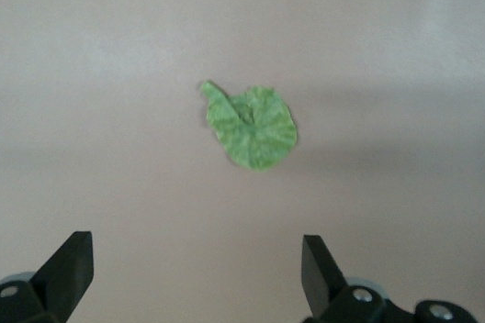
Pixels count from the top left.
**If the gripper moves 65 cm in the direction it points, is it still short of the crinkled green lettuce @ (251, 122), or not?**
No.

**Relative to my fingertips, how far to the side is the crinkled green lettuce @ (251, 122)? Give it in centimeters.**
5.2 cm to the right.

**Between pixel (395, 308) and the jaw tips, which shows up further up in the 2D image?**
The jaw tips.

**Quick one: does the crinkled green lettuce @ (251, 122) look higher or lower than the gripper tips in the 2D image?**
Higher.

